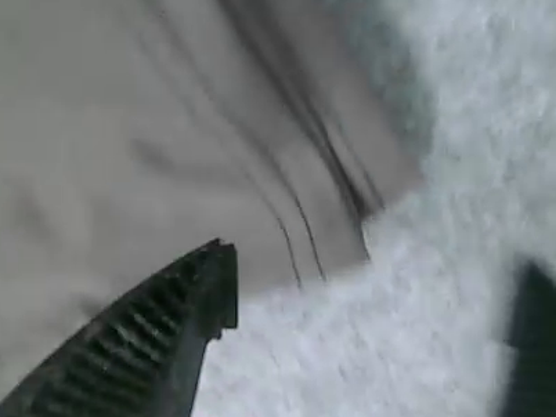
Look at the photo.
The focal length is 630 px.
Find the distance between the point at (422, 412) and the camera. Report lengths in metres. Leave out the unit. 0.203
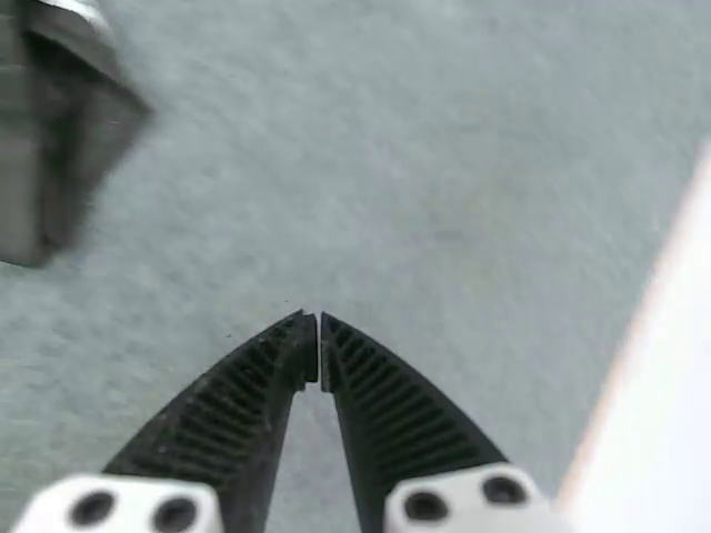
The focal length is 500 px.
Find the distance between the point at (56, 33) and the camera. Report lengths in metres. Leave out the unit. 0.206
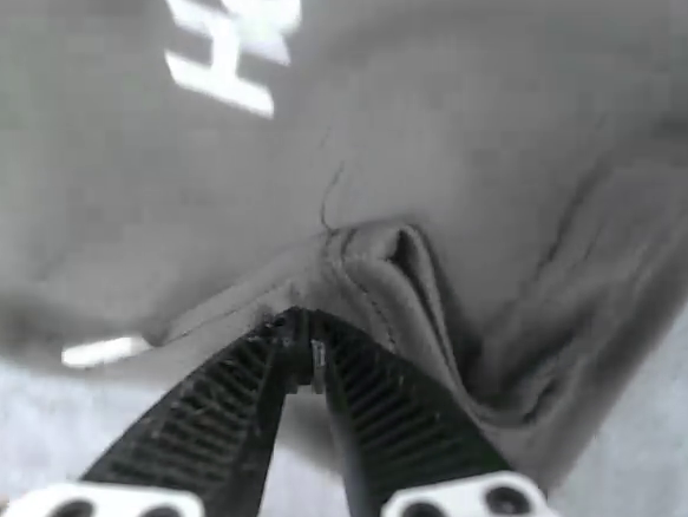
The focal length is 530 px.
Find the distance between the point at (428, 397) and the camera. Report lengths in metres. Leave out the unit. 0.101
